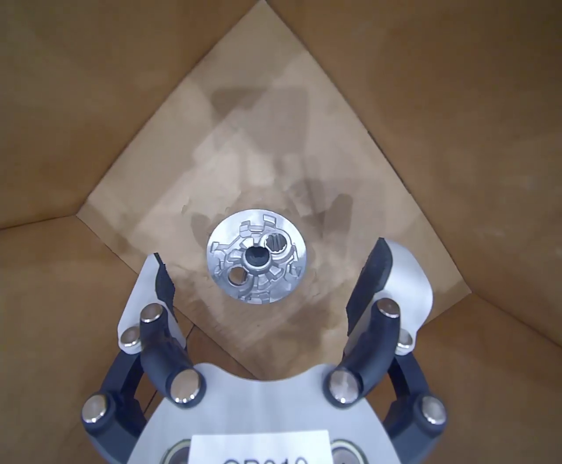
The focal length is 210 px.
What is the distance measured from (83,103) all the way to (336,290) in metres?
0.213

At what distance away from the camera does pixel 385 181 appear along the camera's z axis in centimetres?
16.4

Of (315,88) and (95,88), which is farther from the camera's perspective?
(315,88)

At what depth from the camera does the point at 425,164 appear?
12.4 centimetres

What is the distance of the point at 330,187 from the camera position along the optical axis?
0.548 feet

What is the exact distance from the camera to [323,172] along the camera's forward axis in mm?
164

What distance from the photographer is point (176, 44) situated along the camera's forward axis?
0.386ft

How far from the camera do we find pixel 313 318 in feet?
0.645

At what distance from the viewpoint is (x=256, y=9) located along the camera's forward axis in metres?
0.135

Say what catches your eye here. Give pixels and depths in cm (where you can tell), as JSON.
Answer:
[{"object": "round metal disc", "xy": [258, 256]}, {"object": "box floor", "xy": [307, 131], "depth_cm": 15.7}]

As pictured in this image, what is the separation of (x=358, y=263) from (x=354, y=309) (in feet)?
0.326

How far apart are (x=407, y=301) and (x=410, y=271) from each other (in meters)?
0.013

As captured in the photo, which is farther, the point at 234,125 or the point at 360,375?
the point at 234,125

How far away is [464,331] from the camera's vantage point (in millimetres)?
168

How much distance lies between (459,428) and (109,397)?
19.7cm

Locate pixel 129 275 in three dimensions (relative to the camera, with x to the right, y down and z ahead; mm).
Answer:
(-121, 39, 175)

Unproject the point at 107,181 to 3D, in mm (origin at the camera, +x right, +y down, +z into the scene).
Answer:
(-134, -39, 167)

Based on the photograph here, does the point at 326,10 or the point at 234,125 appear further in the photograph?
the point at 234,125
